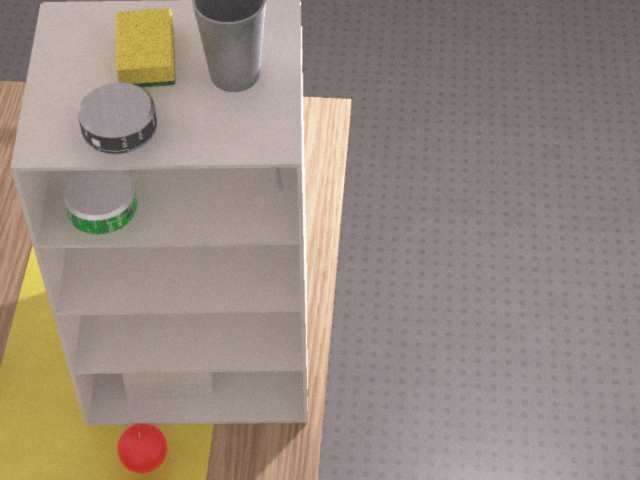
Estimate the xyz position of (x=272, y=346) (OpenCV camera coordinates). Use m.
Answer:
(-0.065, 0.146, 1.744)

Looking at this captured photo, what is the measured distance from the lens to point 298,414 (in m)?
1.835

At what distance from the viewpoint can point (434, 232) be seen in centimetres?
298.5

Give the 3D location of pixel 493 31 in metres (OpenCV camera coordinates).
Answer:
(0.466, -0.560, 3.419)

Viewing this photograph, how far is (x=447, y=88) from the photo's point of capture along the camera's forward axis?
328.4 centimetres

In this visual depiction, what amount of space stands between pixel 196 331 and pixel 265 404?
0.551 feet

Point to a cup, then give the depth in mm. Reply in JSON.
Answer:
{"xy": [231, 40], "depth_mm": 1397}

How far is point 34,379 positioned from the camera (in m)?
1.881

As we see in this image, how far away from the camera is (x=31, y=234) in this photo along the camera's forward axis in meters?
1.489

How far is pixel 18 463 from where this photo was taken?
1.794 m

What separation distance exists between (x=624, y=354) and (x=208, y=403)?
1.236m

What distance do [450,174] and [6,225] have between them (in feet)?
4.358

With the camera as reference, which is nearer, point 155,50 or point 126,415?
point 155,50

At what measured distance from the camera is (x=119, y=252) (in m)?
1.674

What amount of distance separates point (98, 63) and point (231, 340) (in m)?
0.448

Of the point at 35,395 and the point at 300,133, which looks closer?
the point at 300,133

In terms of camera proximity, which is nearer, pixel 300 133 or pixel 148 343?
pixel 300 133

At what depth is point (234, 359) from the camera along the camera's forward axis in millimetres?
1731
